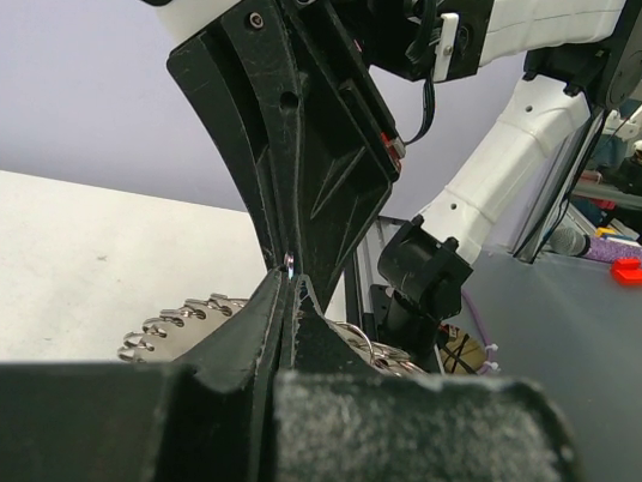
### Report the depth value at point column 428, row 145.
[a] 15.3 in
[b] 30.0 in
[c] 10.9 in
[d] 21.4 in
b

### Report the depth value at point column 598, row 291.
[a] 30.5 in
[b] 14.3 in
a

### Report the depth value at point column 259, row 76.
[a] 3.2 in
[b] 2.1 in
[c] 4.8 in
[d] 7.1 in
d

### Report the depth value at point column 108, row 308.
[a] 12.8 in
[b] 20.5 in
b

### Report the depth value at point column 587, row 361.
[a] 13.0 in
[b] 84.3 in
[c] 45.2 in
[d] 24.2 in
d

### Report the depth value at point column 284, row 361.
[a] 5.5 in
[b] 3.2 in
b

